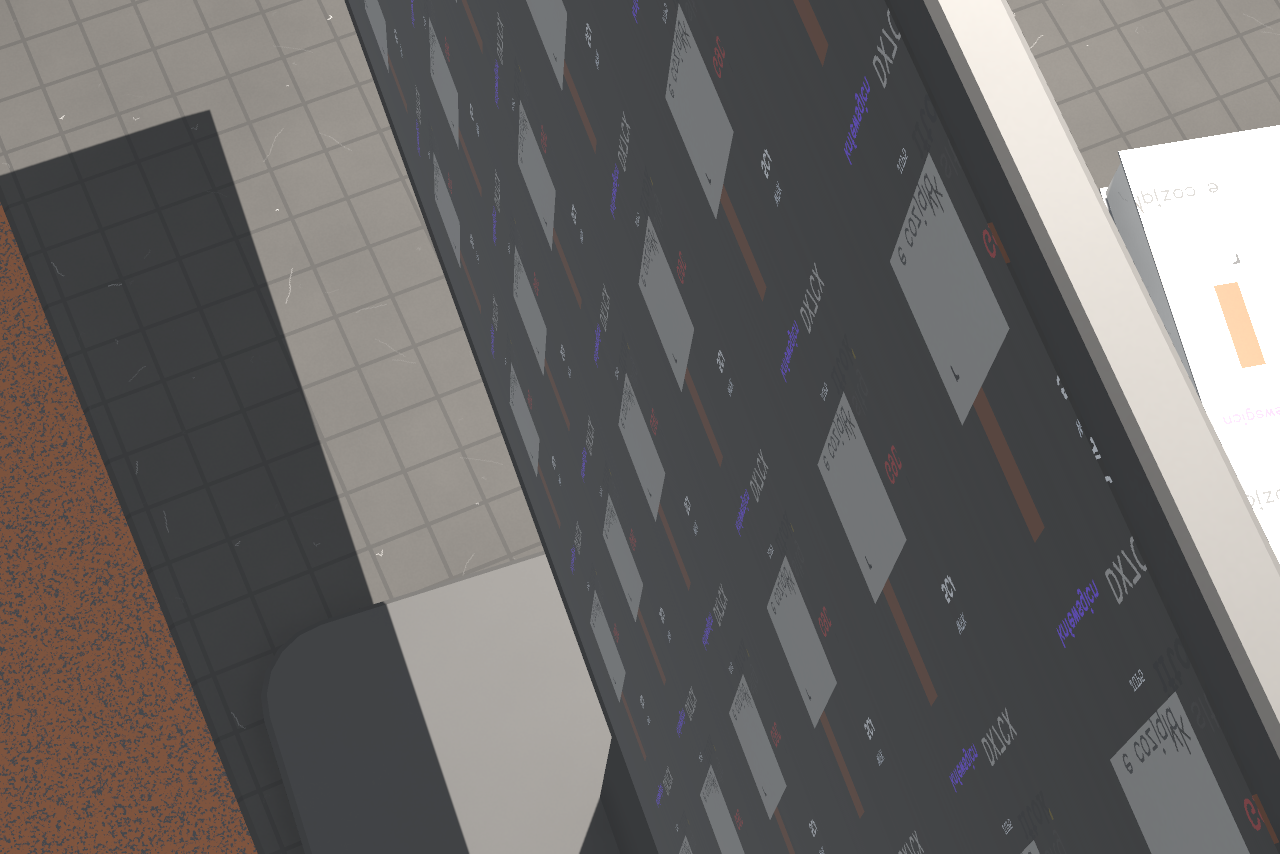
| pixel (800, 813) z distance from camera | 39.8 cm |
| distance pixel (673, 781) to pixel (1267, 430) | 32.9 cm |
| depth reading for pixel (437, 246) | 63.5 cm |
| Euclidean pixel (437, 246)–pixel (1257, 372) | 29.6 cm |
